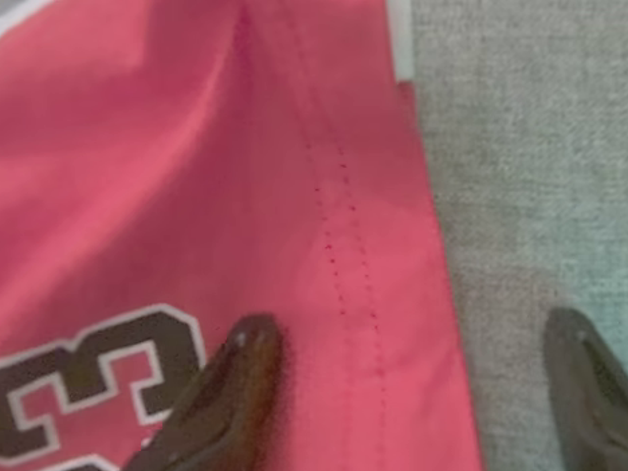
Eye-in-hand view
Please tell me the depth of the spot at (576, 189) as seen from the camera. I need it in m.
0.094 meters
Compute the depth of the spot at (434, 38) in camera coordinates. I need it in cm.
11.0 centimeters
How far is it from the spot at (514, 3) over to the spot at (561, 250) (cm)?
4.3 centimeters
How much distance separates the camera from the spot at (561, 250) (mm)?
92 millimeters
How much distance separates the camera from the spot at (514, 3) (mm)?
108 millimeters
